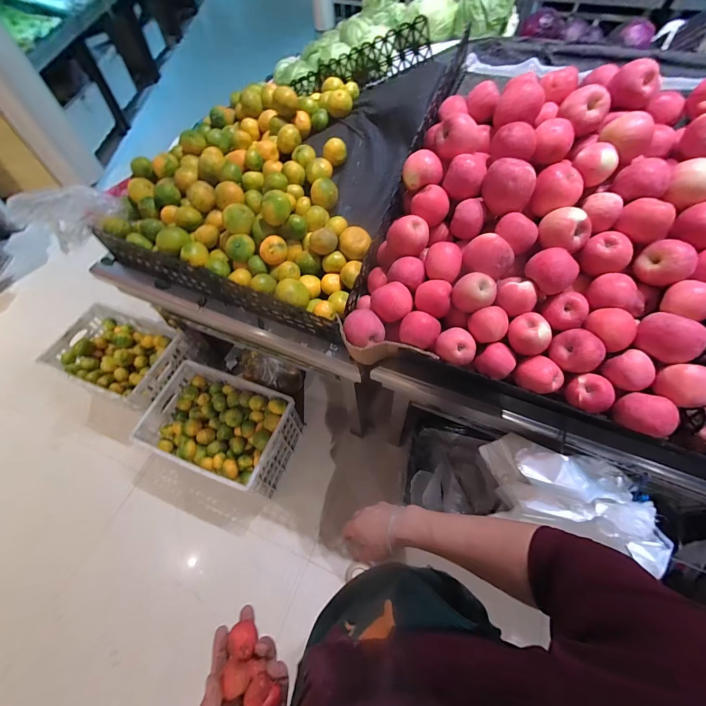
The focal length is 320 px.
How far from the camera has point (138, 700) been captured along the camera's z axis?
1037 millimetres

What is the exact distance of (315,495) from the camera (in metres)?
1.34

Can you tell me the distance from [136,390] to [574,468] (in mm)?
1441

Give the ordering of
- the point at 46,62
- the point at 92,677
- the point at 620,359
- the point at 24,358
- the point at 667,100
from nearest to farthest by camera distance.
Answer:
the point at 620,359, the point at 667,100, the point at 92,677, the point at 24,358, the point at 46,62

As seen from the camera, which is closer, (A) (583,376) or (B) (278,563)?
(A) (583,376)

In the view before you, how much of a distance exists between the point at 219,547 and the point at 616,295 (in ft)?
4.86

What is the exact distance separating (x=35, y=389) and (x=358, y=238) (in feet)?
5.71

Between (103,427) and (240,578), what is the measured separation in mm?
944

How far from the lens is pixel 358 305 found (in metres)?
0.74

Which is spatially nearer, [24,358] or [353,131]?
[353,131]

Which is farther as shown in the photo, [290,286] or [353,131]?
[353,131]

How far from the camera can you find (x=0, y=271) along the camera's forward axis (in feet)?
5.95

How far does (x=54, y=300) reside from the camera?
1616 mm

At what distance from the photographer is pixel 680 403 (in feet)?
1.74

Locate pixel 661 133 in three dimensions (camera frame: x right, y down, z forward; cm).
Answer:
(60.7, -43.2, 63.8)

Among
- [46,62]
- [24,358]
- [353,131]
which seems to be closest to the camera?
[353,131]

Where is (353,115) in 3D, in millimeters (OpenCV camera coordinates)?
(2, -635, 865)

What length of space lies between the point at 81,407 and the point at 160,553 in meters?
0.78

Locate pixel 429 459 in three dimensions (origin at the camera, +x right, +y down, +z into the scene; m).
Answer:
(0.277, 0.386, 1.171)

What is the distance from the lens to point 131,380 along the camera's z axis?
4.746 feet

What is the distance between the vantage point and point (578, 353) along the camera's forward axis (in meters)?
0.56

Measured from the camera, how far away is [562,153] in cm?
62.0

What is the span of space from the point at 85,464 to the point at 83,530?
0.860 feet
